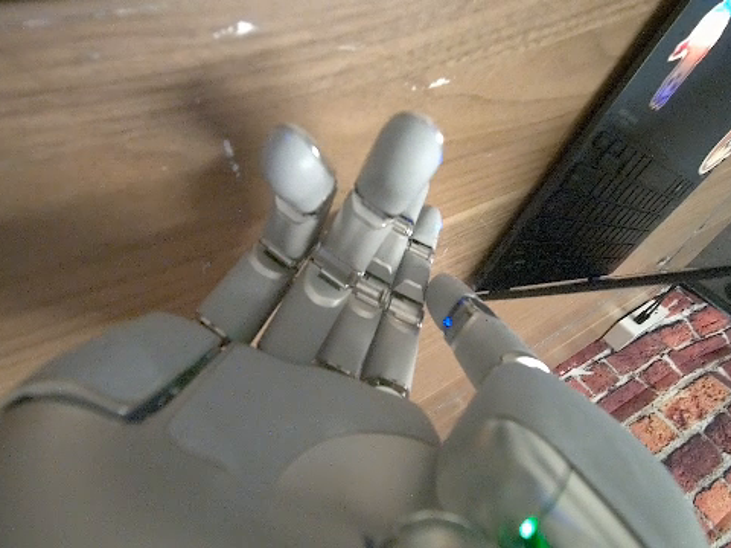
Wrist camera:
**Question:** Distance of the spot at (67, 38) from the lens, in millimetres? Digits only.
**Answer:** 82

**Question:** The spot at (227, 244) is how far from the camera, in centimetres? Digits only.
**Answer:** 13.8

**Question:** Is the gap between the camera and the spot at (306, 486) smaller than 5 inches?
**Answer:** Yep

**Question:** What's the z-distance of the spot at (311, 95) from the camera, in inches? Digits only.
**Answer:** 4.8

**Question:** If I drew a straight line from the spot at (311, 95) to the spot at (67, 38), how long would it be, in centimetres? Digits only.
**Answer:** 6.7

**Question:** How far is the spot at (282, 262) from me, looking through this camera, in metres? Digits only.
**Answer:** 0.096

